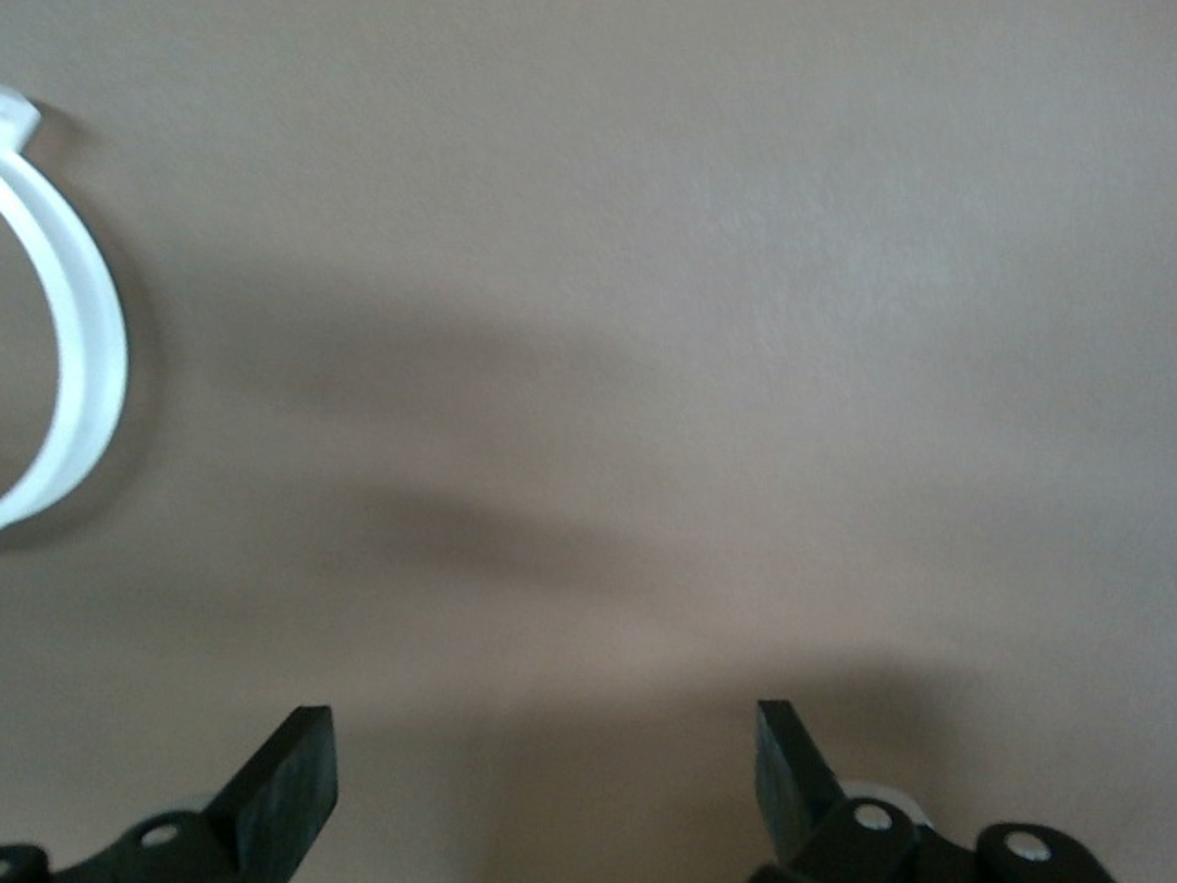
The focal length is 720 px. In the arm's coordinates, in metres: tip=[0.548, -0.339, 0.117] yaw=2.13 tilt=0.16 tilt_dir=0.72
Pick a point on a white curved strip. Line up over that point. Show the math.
White curved strip: pixel (63, 252)
Going straight down, the gripper lands at: (559, 533)
Offset right in the picture ≈ -0.166 m
Offset up in the picture ≈ 0.111 m
Picture right, in the arm's axes = (cos(yaw), sin(yaw)) = (cos(2.13), sin(2.13)) = (-0.531, 0.848)
Picture up, in the arm's axes = (-sin(yaw), cos(yaw)) = (-0.848, -0.531)
Move = offset right × picture right + offset up × picture up = -0.166 × (-0.531, 0.848) + 0.111 × (-0.848, -0.531) = (-0.006, -0.200) m
Goal = tip + move = (0.548, -0.339) + (-0.006, -0.200) = (0.542, -0.539) m
Length of the move = √((-0.006)² + (-0.200)²) = 0.200 m
Lined up before the move (within 0.02 m)? 0.200 ≥ 0.02, so no
